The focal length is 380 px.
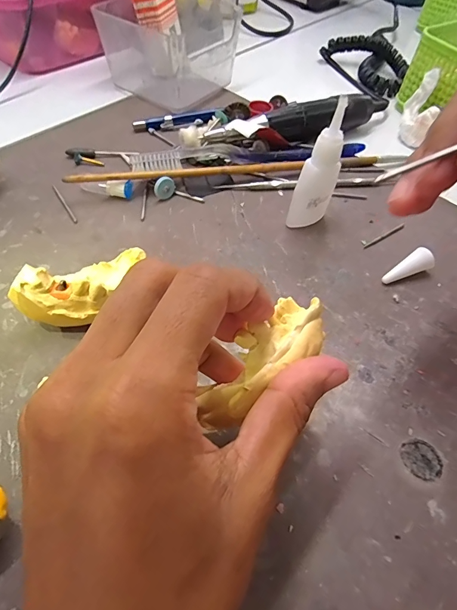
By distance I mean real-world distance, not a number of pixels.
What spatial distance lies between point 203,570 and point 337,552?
8.1 centimetres

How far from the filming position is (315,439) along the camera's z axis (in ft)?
0.58

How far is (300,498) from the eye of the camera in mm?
161

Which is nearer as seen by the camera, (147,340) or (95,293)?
(147,340)

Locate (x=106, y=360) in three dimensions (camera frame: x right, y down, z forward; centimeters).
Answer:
(-3.4, 1.5, 10.4)

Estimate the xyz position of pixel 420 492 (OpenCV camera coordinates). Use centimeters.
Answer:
(8.5, 8.3, 16.6)

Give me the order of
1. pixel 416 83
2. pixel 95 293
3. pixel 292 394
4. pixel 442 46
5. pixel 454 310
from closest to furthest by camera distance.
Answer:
pixel 292 394 < pixel 95 293 < pixel 454 310 < pixel 442 46 < pixel 416 83

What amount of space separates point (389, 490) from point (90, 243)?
8.31 inches

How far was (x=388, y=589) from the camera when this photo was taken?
14.5cm

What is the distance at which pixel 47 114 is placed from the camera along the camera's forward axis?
1.156 ft

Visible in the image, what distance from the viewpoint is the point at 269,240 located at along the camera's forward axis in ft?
0.82

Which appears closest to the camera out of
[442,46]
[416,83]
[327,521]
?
[327,521]

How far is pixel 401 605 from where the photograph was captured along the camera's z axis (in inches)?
5.58

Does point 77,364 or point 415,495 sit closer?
point 77,364

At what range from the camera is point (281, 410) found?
0.12 meters

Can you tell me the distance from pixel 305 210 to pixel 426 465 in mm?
160

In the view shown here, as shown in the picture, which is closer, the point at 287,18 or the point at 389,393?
the point at 389,393

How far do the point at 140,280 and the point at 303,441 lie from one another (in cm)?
11.0

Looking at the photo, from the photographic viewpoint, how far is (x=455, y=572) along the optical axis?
149 millimetres

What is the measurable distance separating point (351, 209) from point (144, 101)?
21.2cm

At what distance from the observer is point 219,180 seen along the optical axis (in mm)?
276

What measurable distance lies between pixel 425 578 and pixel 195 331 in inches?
5.48

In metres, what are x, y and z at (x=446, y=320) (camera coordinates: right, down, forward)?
(0.129, 0.009, 0.222)
